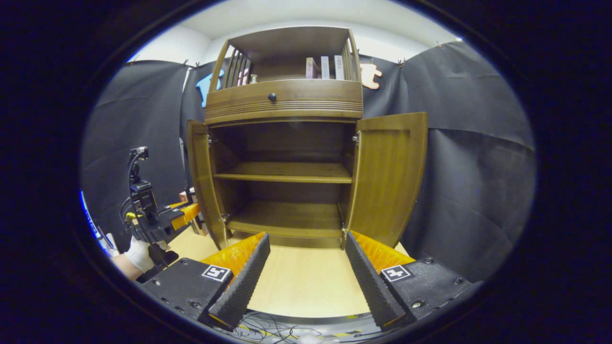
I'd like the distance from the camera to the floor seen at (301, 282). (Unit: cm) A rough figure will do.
41 centimeters.
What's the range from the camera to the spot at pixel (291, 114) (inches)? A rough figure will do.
It's roughly 17 inches from the lens.
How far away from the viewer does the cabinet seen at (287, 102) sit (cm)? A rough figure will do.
Estimated at 41 centimeters.
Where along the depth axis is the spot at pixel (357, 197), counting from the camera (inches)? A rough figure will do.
Approximately 18 inches.
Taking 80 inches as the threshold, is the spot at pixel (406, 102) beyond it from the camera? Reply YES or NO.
NO
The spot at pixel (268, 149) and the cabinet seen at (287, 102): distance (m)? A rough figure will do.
Somewhere around 0.42 meters.
